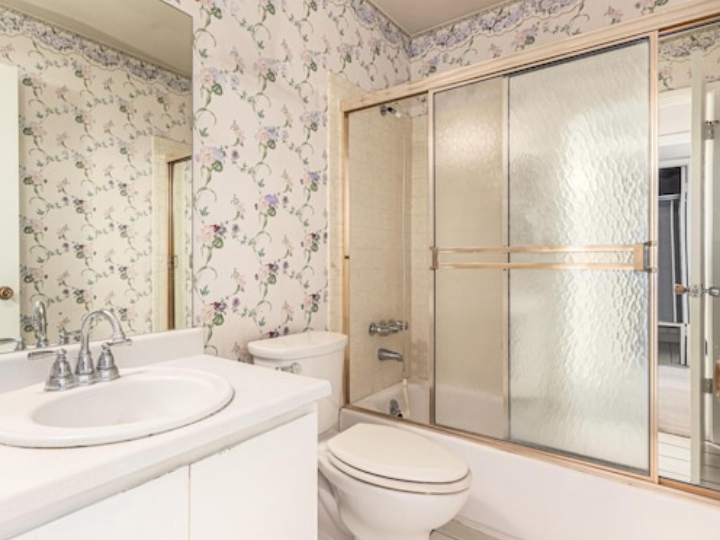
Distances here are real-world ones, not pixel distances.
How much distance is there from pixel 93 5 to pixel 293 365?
4.01 ft

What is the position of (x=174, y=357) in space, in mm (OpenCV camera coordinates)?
(-557, 263, 1252)

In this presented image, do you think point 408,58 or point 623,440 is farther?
point 408,58

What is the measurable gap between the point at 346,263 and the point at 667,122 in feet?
4.72

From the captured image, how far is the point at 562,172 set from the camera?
1641mm

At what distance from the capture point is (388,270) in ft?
7.79

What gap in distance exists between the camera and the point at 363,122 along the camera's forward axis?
215cm

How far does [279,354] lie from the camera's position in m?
1.45

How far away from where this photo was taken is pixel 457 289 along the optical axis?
1933 mm

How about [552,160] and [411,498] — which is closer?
[411,498]

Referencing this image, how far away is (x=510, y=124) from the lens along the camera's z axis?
5.73ft

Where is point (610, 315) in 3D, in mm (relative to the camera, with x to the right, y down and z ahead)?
(840, 153, 1554)

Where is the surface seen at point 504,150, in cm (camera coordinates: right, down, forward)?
(57, -48, 178)

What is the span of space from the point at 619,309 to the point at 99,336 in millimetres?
1622

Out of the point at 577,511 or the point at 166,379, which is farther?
the point at 577,511

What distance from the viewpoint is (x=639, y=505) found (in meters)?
1.43

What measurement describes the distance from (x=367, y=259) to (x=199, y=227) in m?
1.02

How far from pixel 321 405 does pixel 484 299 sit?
0.80 meters

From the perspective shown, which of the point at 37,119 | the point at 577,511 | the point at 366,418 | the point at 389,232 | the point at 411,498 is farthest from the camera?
the point at 389,232

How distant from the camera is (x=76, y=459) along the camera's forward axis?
1.94ft

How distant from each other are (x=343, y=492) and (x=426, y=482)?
10.3 inches

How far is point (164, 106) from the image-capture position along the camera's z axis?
1.25 m

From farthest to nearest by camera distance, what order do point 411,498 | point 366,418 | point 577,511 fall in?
point 366,418 → point 577,511 → point 411,498
